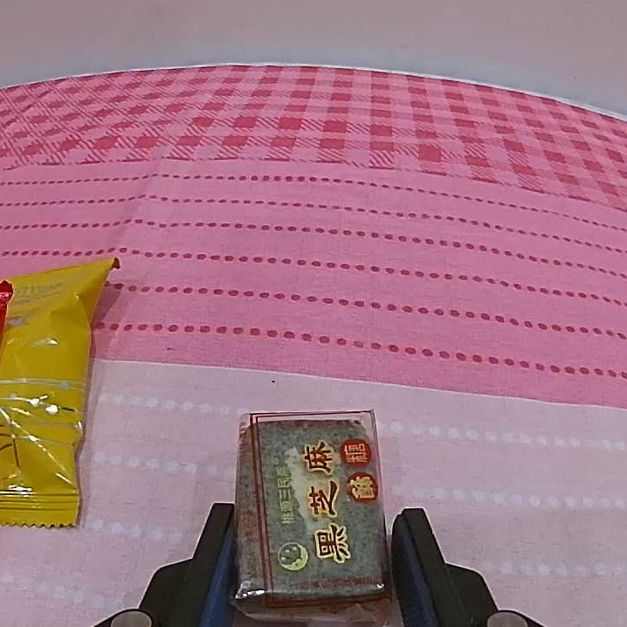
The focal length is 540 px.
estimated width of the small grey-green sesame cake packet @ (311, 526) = 3.0 cm
